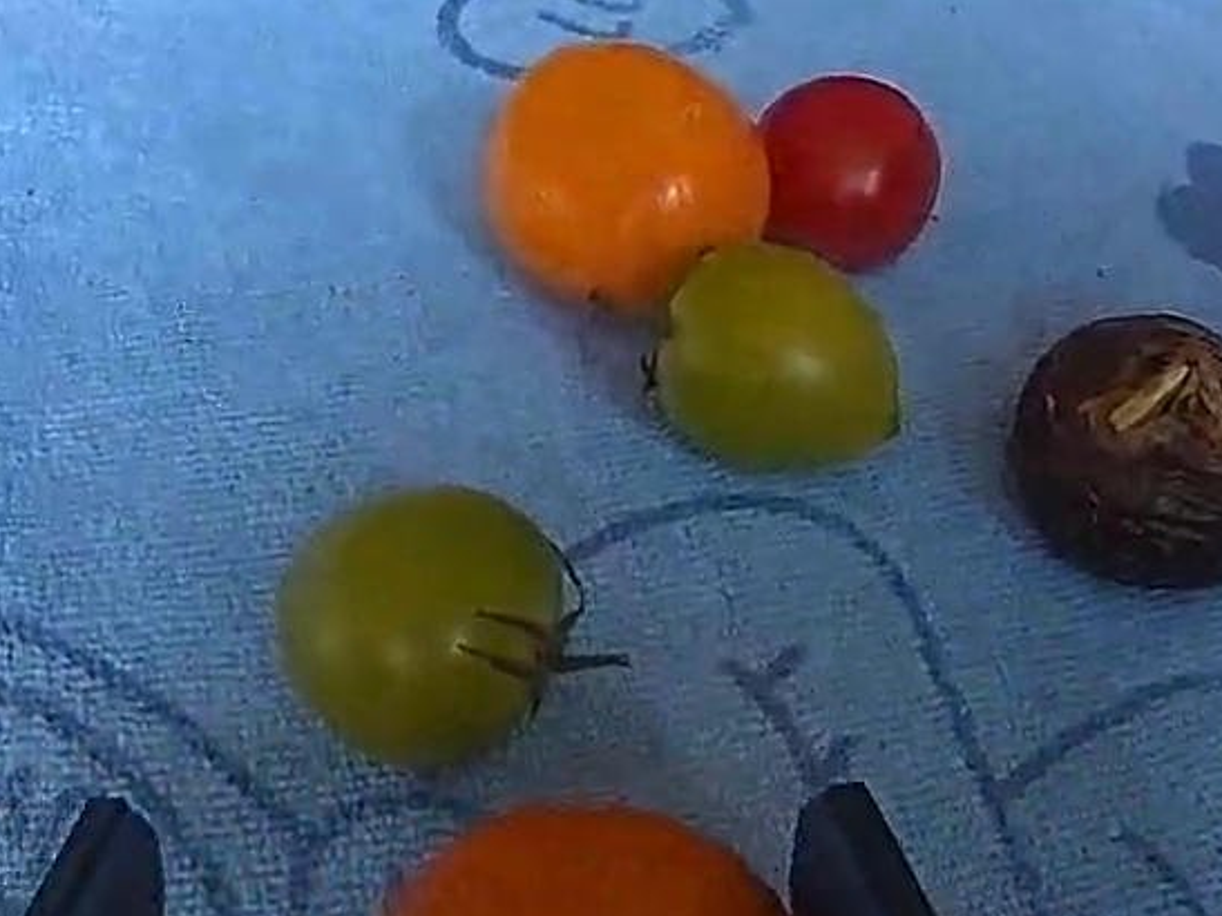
If the picture were mirrored top-to-bottom, would the red tomato at pixel 850,170 then sit nearer the top edge than the green tomato at pixel 425,622? -> No
Would the horizontal pixel coordinate of the centre be larger than that of the green tomato at pixel 425,622? -> Yes
With left and right reversed by mistake, which of the red tomato at pixel 850,170 or the dark brown fruit at pixel 1156,450 would be picked as 'the one on the right'? -> The red tomato
Suppose the picture is reflected across a vertical line. Would the red tomato at pixel 850,170 then sit to the left or right of the dark brown fruit at pixel 1156,450? -> Right
